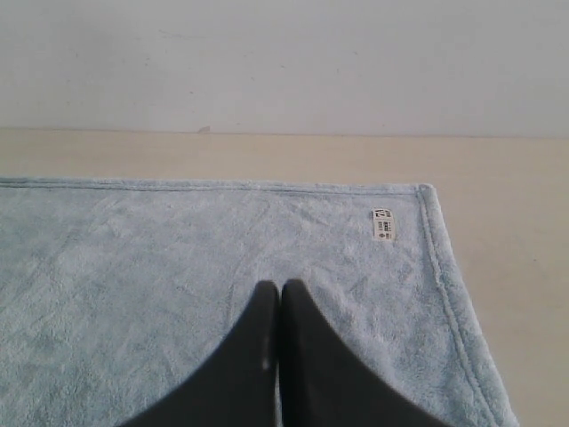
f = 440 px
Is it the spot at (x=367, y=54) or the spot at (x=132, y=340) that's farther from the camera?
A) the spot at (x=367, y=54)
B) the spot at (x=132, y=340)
A
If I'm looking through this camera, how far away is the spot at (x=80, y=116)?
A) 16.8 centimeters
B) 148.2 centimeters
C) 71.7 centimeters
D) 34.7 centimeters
C
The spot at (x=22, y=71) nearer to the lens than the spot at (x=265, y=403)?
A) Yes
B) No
B
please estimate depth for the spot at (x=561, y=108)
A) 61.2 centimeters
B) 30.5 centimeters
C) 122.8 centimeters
A
